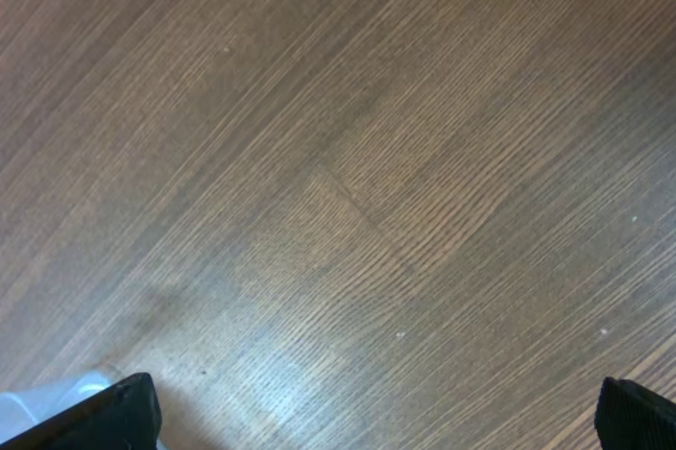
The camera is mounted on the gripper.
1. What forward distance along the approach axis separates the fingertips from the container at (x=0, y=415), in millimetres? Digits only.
111
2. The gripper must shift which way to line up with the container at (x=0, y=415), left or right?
left
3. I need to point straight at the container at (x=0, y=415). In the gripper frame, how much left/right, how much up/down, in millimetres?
left by 214, then down by 125
